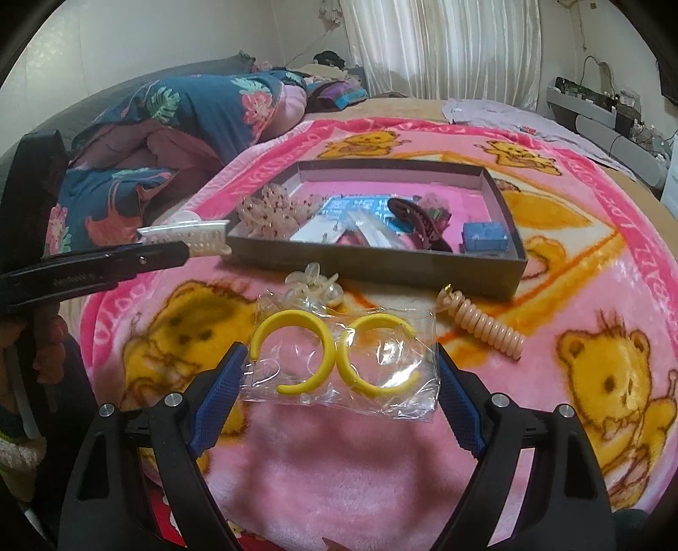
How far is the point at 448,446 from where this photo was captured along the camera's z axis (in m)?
0.12

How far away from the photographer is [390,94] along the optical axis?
204.5 cm

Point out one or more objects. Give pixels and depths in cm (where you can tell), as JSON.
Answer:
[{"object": "blue card", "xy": [355, 203]}, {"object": "small blue box", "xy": [483, 237], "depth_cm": 20.5}, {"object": "dark red hair clip", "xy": [418, 222], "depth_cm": 23.8}, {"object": "beaded cream bow", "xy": [271, 211], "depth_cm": 29.3}, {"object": "pearl hair clip", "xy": [314, 285], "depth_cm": 19.4}, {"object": "beige spiral hair tie", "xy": [483, 329]}]

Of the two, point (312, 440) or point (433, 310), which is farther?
point (433, 310)

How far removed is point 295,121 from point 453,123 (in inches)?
22.58

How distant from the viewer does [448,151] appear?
465 mm

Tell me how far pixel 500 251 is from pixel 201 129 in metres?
0.62

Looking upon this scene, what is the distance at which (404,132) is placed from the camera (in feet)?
1.99

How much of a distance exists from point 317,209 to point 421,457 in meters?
0.27

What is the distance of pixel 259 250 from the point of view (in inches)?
9.39

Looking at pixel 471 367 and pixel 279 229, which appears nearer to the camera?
pixel 471 367

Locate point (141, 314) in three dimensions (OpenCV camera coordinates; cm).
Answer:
(-22.5, 4.2, 23.7)

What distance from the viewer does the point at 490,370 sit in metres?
0.14

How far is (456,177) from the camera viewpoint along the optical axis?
0.34 m

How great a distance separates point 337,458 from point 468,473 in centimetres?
7.8

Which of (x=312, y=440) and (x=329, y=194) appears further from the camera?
(x=329, y=194)

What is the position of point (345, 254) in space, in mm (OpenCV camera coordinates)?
(7, -19, 208)

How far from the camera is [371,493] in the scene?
10.7cm
